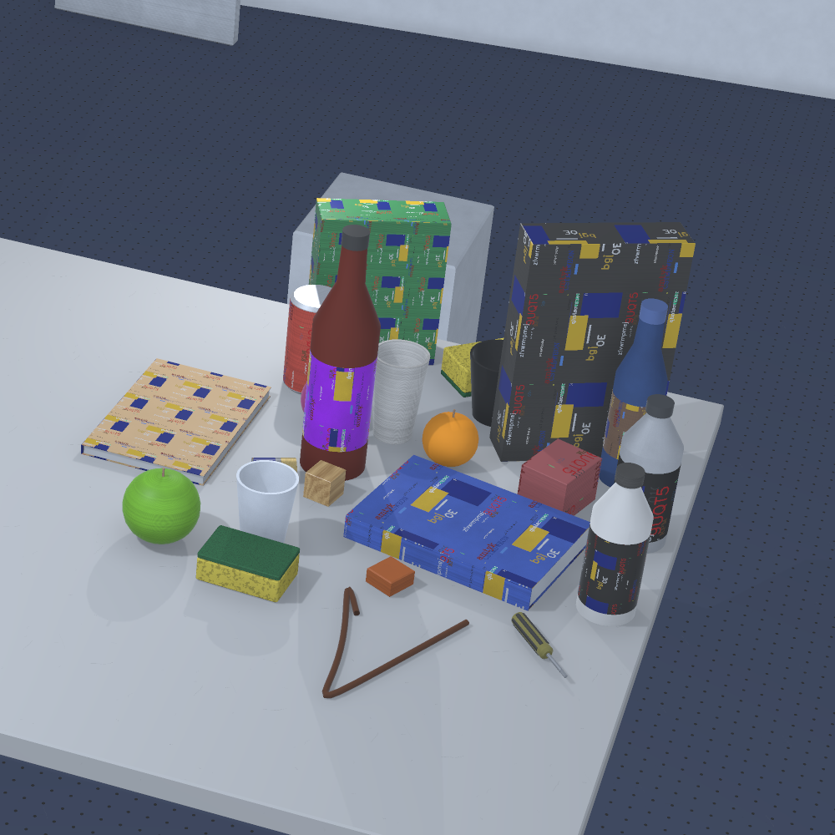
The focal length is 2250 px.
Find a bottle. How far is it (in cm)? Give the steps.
Location: (342, 365)
Opposite edges: (310, 348), (377, 355)
Size in the image = sqrt((377 - 310)^2 + (355 - 348)^2) = 67 px
Physical size ≈ 7.4 cm
Depth = focal length * physical size / size in the image = 2250 * 7.4 / 67 = 248.5 cm
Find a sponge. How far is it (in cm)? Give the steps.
Location: (247, 563)
Opposite edges: (199, 549), (294, 577)
Size in the image = sqrt((294 - 199)^2 + (577 - 549)^2) = 99 px
Physical size ≈ 10.4 cm
Depth = focal length * physical size / size in the image = 2250 * 10.4 / 99 = 236.4 cm
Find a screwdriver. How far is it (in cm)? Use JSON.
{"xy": [534, 639], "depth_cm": 232.3}
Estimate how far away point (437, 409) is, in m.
2.726
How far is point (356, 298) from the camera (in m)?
2.464
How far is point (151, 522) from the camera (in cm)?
237.8
